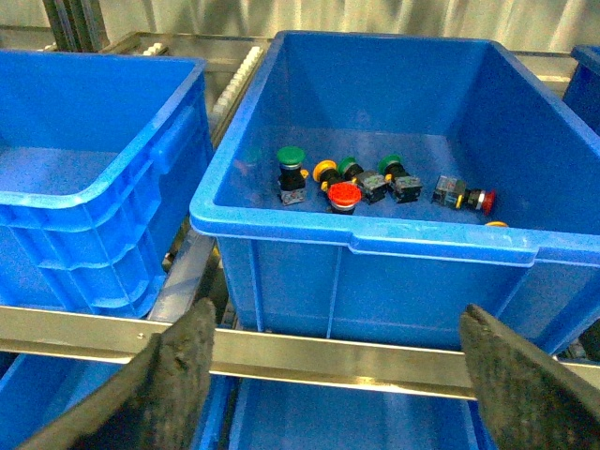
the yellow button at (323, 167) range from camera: 0.553m
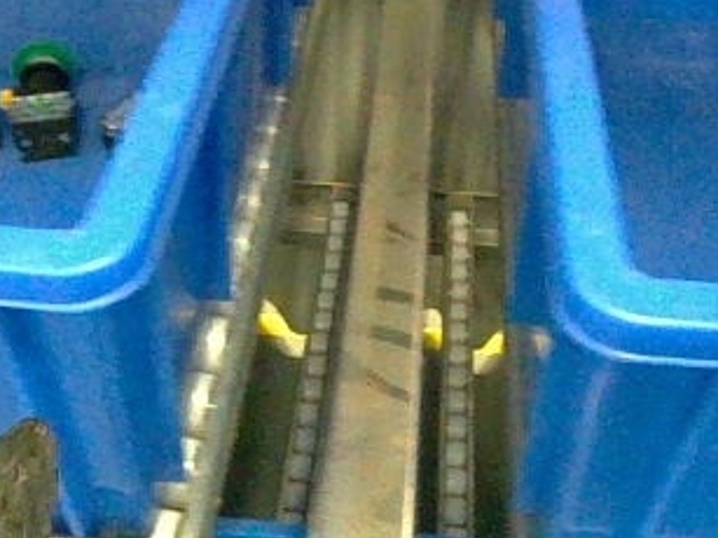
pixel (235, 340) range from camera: 0.420m
